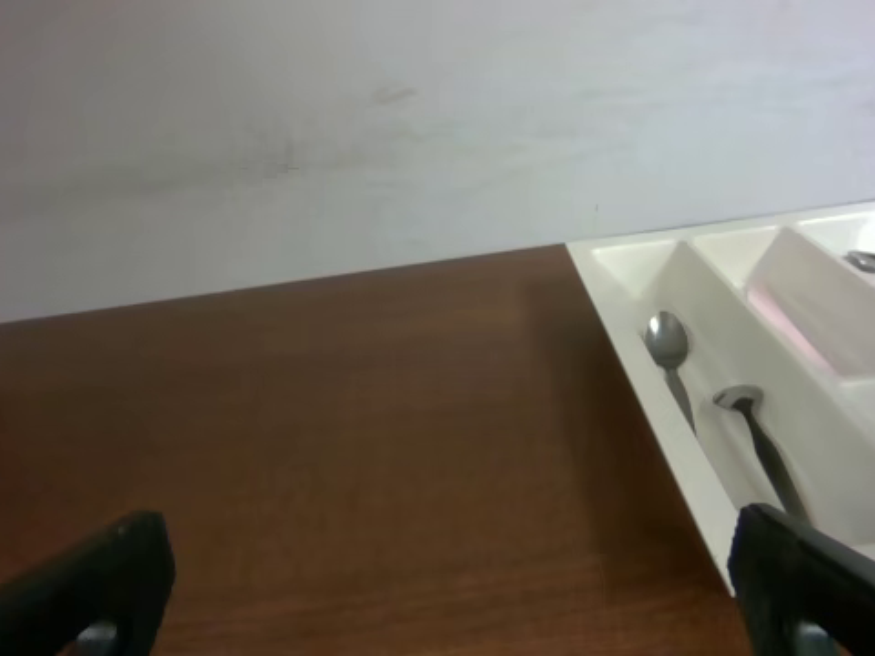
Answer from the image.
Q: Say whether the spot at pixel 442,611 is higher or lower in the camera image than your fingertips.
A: lower
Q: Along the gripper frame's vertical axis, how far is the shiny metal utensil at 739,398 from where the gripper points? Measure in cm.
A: down 12.2 centimetres
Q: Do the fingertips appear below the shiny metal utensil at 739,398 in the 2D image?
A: yes
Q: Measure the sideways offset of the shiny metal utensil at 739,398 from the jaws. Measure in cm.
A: right 17.2 centimetres
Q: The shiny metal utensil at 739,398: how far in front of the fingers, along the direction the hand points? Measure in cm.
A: 23.2 centimetres
